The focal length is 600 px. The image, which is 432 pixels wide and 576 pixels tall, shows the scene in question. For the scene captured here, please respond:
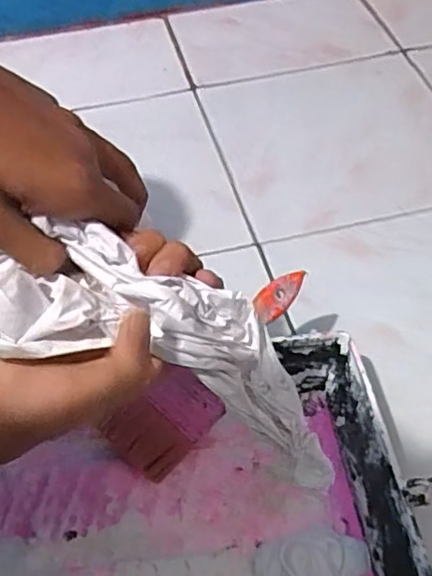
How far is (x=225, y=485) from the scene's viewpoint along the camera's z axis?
1.566 feet

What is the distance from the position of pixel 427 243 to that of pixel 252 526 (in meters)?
0.378

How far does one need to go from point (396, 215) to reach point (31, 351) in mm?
507

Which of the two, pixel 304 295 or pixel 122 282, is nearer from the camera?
pixel 122 282

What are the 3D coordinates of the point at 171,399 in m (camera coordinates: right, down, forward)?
(-0.036, 0.090, 0.476)

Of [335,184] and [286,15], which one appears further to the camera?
[286,15]

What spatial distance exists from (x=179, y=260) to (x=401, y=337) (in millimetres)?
338

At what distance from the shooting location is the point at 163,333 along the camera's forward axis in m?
0.308

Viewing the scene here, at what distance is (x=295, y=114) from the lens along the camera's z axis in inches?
32.78

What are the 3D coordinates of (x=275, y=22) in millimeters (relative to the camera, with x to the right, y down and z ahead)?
(88, -388, 950)

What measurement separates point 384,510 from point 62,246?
1.009 feet

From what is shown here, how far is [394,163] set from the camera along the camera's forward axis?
0.757 metres

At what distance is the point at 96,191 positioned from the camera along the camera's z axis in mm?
314

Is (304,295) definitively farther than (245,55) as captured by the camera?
No

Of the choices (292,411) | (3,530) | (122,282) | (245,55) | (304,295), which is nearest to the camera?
(122,282)

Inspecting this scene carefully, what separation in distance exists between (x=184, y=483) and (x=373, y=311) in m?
0.269

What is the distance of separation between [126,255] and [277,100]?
60.4 cm

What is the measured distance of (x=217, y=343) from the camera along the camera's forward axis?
312mm

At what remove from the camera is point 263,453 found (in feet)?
1.640

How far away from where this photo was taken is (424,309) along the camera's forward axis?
0.613 metres

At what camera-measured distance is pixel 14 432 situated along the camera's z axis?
31.3 centimetres

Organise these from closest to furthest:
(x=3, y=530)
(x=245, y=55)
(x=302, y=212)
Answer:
(x=3, y=530), (x=302, y=212), (x=245, y=55)

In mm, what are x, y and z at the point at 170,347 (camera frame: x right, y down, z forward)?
(-24, 31, 307)
